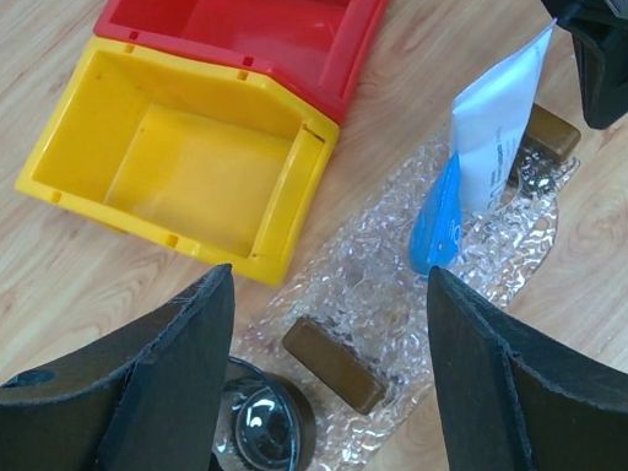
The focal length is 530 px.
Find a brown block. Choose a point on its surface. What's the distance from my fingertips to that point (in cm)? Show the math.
Where the fingertips would meet: at (329, 277), depth ≈ 14.9 cm
Brown block: at (326, 357), depth ≈ 27.4 cm
Ahead = object depth - fingertip depth = 27.4 - 14.9 = 12.5 cm
Right of the fingertips ≈ -0.3 cm
Down from the fingertips ≈ 5.6 cm
Distance = sqrt(ahead^2 + right^2 + down^2) = sqrt(12.5^2 + (-0.3)^2 + 5.6^2) = 13.7 cm
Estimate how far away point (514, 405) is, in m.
0.078
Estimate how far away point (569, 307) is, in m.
0.337
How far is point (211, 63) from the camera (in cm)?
34.5
